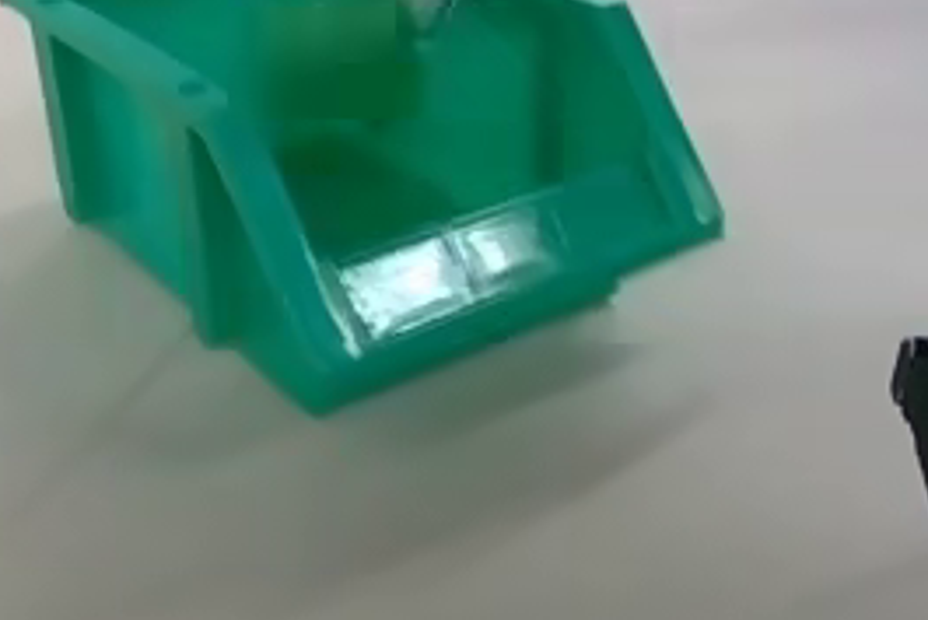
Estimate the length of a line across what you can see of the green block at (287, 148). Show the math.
Real span: about 16.8 cm
Edges: (92, 224), (628, 18)
Span in the image = sqrt((628 - 92)^2 + (224 - 18)^2) = 574 px
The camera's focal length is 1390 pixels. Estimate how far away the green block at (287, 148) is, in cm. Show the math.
Distance from the camera = focal length * real span / span in the image = 1390 * 16.8 / 574 = 40.7 cm
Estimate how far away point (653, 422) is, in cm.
31.4
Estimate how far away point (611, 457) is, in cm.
30.5
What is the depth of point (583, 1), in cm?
35.8
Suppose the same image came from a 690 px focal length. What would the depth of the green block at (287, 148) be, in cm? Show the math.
Distance from the camera = focal length * real span / span in the image = 690 * 16.8 / 574 = 20.2 cm
